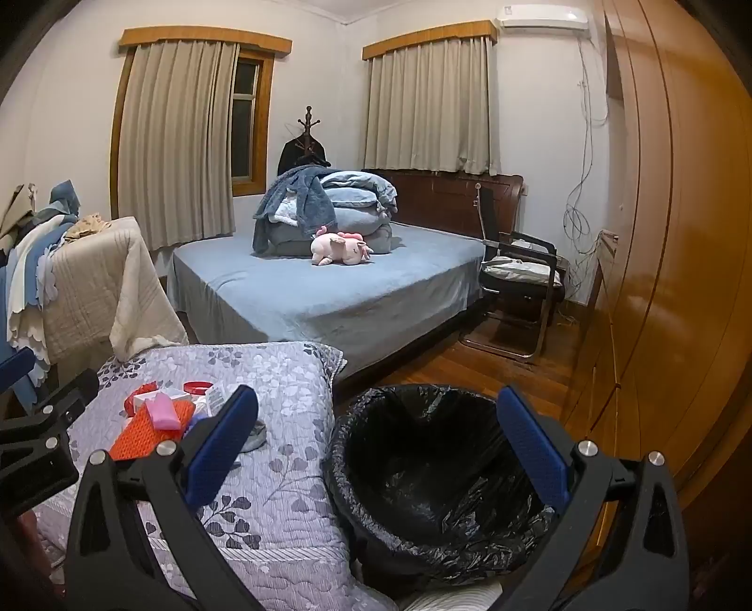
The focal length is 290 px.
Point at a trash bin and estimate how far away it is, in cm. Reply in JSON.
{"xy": [432, 489], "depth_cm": 43.6}
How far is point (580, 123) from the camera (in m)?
1.51
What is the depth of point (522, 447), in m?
0.09
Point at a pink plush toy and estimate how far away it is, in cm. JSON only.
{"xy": [348, 249], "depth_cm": 139.5}
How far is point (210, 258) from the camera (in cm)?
151.7
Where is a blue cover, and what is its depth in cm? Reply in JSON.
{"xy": [366, 310], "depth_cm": 110.2}
